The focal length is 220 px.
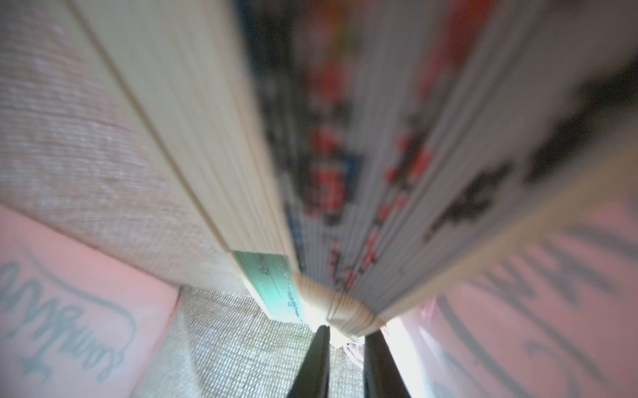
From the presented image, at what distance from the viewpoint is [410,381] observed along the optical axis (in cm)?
14.8

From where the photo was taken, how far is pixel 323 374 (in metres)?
0.066
